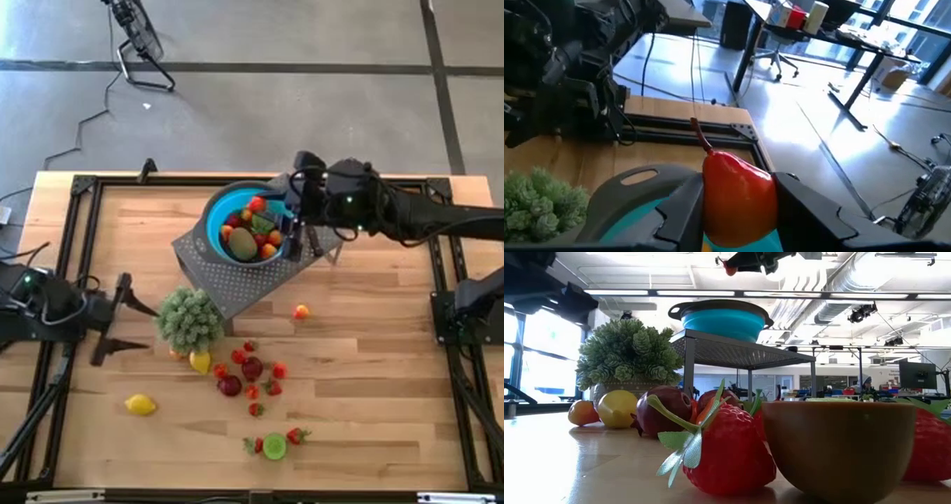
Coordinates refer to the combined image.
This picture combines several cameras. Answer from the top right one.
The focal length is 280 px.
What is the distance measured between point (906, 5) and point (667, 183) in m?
5.055

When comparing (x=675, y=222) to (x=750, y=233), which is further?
(x=750, y=233)

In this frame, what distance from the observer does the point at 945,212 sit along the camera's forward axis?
2.130 m

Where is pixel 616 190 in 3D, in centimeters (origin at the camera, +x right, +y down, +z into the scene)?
(-8.9, 5.2, 21.7)

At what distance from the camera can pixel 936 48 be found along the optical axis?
4.631 meters

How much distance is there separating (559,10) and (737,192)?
1.251 ft

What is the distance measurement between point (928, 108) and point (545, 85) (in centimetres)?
490.6

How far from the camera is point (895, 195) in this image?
220.0 cm

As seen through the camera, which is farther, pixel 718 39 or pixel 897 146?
pixel 718 39

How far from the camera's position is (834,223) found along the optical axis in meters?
0.066

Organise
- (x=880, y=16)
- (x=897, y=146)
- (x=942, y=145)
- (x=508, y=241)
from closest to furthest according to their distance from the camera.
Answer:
(x=508, y=241) → (x=897, y=146) → (x=942, y=145) → (x=880, y=16)

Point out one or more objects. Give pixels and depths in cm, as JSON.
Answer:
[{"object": "red fruit", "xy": [734, 194], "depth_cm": 8.9}]

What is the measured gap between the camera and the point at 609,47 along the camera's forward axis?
1.619 feet

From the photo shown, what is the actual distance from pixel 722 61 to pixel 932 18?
337.8cm

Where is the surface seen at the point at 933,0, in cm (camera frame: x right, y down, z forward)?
(298.0, -181.6, 419.1)

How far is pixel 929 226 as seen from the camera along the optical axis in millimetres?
1645

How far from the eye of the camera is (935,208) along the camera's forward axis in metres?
1.560

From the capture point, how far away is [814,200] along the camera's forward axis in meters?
0.079
